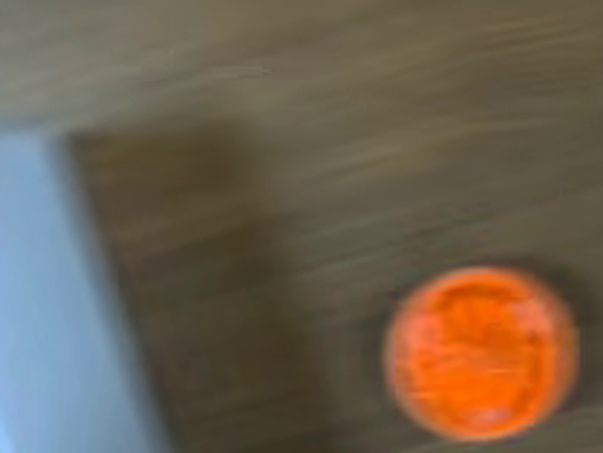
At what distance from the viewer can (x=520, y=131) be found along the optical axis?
29.8 cm

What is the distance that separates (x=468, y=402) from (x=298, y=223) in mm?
81

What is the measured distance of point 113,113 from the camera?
1.069ft

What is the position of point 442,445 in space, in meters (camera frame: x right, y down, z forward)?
(0.047, 0.071, 0.306)

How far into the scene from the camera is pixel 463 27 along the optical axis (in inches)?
11.86

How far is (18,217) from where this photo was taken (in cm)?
29.2

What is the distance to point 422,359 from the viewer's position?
283 millimetres

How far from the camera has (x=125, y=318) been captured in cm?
32.6

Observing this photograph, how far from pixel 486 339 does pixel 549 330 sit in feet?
0.06

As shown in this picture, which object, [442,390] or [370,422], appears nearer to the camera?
[442,390]

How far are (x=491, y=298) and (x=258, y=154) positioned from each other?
9.2cm

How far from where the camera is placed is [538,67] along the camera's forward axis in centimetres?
29.6

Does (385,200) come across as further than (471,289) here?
Yes

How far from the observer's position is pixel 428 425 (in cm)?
30.6

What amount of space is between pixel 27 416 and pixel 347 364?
9.9 cm

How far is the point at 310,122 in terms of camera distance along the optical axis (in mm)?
312

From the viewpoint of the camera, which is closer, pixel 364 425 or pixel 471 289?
pixel 471 289

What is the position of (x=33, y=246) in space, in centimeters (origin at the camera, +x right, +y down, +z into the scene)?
(-7.6, 0.5, 29.4)

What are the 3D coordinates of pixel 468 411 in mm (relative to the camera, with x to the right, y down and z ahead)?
(51, 55, 280)

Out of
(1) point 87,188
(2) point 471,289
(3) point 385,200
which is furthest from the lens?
(1) point 87,188

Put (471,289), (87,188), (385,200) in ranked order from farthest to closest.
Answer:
(87,188) > (385,200) > (471,289)

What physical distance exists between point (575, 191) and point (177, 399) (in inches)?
5.78

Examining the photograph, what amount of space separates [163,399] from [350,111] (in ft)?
0.37
